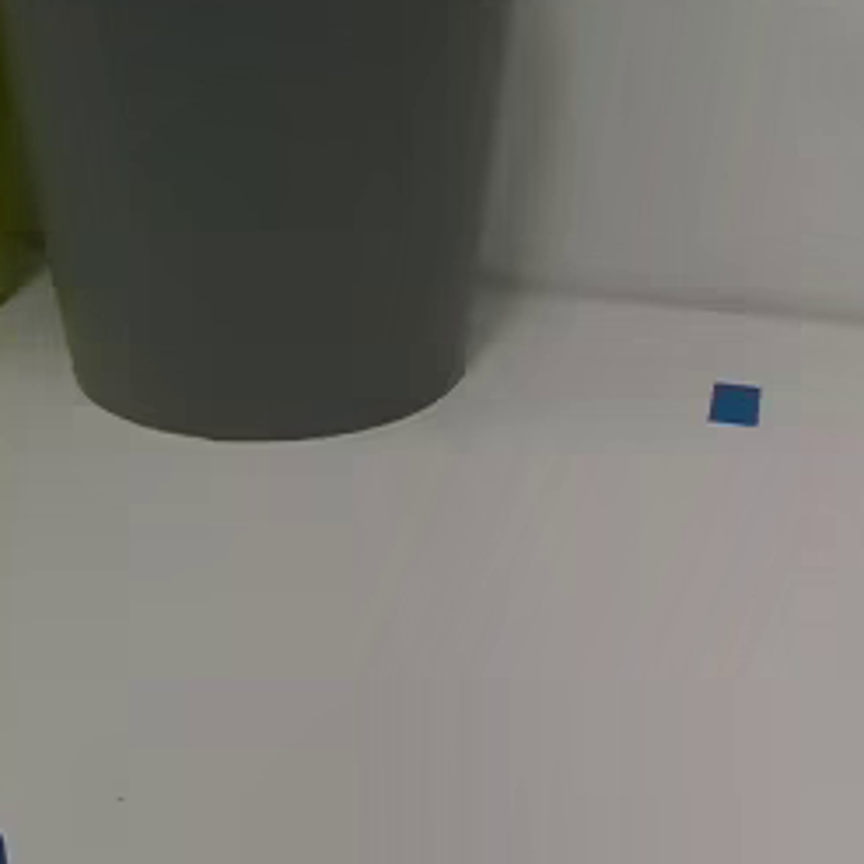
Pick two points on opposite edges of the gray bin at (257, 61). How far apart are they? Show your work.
True size ≈ 16.5 cm
Edge pixels: (14, 73), (496, 99)
Size in pixels = √((496 - 14)² + (99 - 73)²) = 483 px
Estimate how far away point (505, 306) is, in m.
0.631
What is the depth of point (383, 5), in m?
0.430
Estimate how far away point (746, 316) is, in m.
0.636
